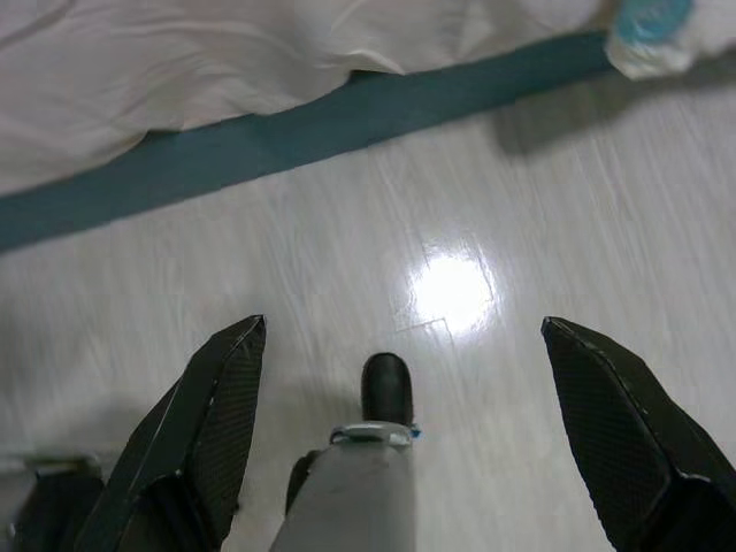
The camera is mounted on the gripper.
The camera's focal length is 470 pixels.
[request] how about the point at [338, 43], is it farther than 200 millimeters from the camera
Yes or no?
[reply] yes
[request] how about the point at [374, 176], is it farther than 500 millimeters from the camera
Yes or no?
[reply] yes
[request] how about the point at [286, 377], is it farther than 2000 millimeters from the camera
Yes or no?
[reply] no
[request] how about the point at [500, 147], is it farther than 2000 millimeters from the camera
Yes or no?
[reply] no
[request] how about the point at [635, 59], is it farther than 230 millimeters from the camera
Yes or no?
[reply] yes
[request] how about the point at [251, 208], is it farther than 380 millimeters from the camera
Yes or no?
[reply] yes
